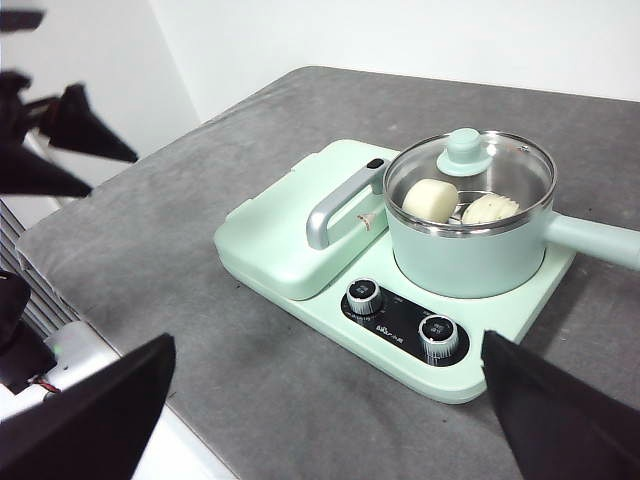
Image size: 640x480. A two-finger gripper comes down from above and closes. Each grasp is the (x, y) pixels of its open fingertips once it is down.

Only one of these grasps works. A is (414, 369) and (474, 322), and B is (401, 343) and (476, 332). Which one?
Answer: B

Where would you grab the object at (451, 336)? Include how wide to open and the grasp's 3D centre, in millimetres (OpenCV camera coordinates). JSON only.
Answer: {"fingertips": [[408, 340], [470, 338]], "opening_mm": 54, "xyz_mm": [99, 90, 401]}

